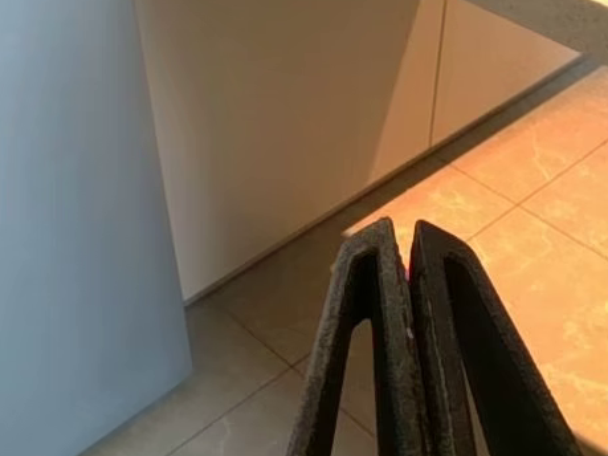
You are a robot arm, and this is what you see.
**Question:** Please report the distance between the lens and the spot at (81, 334). Measure in m.
**Answer:** 1.09m

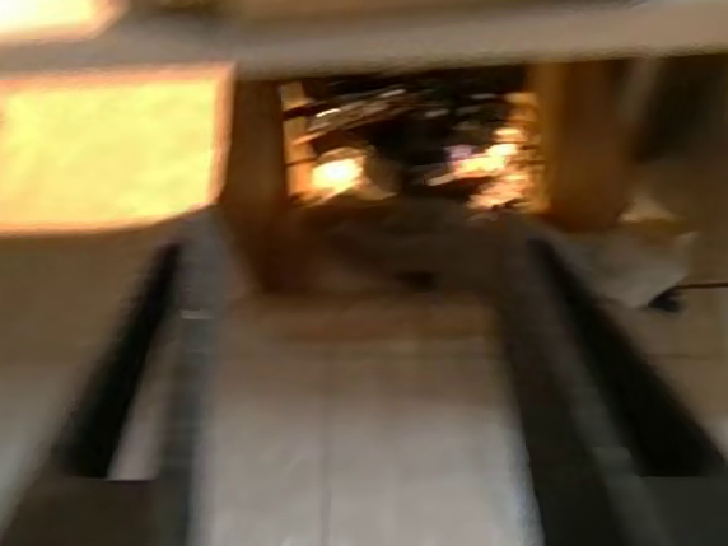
**Question:** Please report the distance between the lens and the spot at (357, 360). Measure in m.
**Answer:** 1.15m

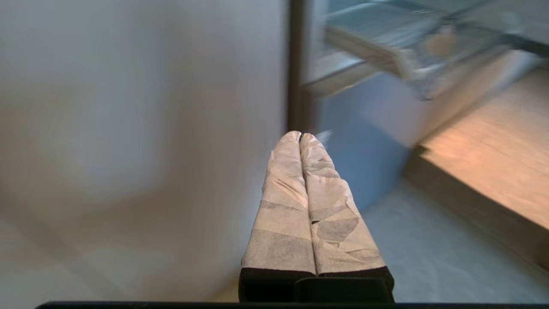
**Question:** Please report the distance between the lens and the spot at (434, 245). Measure in m.
**Answer:** 1.14m

